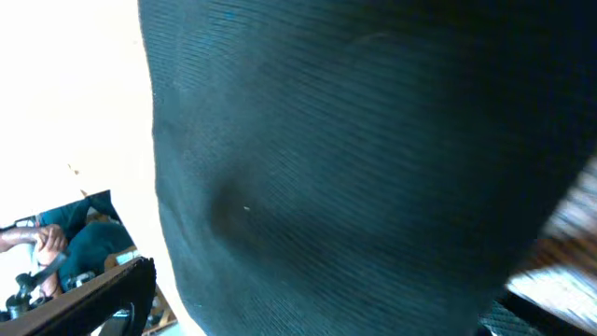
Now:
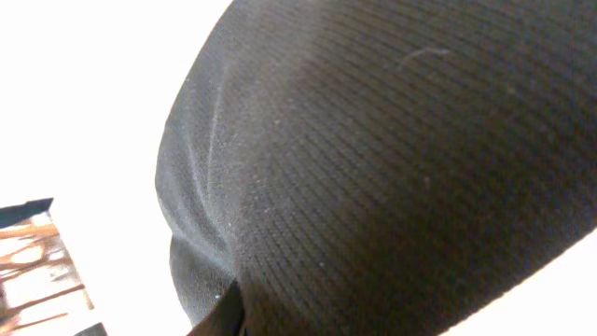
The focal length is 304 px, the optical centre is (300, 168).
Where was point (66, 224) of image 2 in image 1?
[123, 214]
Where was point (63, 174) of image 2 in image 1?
[108, 166]
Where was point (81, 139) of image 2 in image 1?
[106, 125]
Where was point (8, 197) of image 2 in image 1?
[68, 195]
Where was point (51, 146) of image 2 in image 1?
[81, 137]
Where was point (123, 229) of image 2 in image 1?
[152, 204]
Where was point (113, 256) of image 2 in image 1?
[154, 235]
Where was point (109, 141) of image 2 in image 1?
[118, 115]
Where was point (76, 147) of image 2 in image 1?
[106, 134]
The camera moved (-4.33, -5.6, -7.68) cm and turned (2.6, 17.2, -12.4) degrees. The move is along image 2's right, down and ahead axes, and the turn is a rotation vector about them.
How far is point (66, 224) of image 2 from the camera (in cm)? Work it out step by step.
Match in image 1: (123, 214)
Lens distortion: small
With the camera's turn undone = (123, 214) rotated by (-2.6, -17.2, 12.4) degrees = (-42, 181)
Parallax in x = -42 - 66 = -108 px
Pixels from centre = -42 - 300 = -342 px
Depth = (focal length · move right - pixels from centre · move ahead) / parallax = (304 · (-4.33) - (-342) · (-7.68)) / (-108) = (-1316.32 - 2626.56) / (-108) = -3942.88 / (-108) = 36.5 cm
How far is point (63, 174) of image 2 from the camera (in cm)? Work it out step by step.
Match in image 1: (108, 166)
Lens distortion: small
With the camera's turn undone = (108, 166) rotated by (-2.6, -17.2, 12.4) degrees = (-48, 116)
Parallax in x = -48 - 63 = -111 px
Pixels from centre = -48 - 300 = -348 px
Depth = (focal length · move right - pixels from centre · move ahead) / parallax = (304 · (-4.33) - (-348) · (-7.68)) / (-111) = (-1316.32 - 2672.64) / (-111) = -3988.96 / (-111) = 35.9 cm
